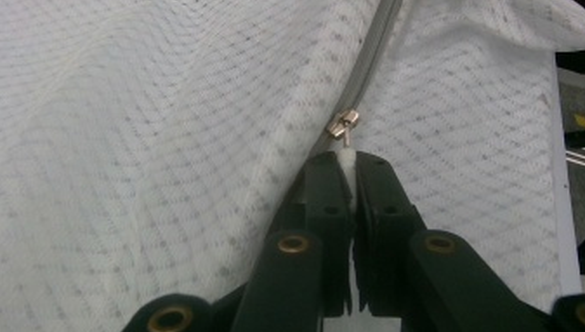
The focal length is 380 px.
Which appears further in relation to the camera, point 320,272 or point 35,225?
point 35,225

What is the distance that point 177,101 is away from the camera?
6.73 inches

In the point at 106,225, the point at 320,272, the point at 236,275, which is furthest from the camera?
the point at 106,225

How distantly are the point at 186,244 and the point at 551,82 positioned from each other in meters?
0.16

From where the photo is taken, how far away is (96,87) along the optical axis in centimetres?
17.1

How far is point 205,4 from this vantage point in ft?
0.67

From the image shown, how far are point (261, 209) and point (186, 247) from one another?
26mm

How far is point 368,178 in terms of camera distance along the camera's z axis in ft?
0.30

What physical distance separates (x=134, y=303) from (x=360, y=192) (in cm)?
7.1

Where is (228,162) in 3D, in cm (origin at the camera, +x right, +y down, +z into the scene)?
(-2.1, -0.1, 12.3)

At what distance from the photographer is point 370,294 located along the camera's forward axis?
7.6 centimetres

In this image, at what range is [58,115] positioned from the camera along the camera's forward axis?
16.0cm

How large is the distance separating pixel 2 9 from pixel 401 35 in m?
0.20

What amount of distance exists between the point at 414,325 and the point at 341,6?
0.11 m

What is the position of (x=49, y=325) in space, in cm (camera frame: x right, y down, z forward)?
(-7.6, 5.0, 12.0)

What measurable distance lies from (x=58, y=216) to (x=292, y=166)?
0.09 m

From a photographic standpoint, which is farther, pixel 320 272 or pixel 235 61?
pixel 235 61

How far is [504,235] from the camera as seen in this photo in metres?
0.13

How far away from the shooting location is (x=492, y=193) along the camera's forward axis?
0.465 feet

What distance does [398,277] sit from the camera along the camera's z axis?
0.07 m

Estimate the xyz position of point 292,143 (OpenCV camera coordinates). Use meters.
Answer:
(0.000, -0.006, 0.105)

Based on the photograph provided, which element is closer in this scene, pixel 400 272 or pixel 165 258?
pixel 400 272

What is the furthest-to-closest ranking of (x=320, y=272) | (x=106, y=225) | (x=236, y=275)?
(x=106, y=225), (x=236, y=275), (x=320, y=272)
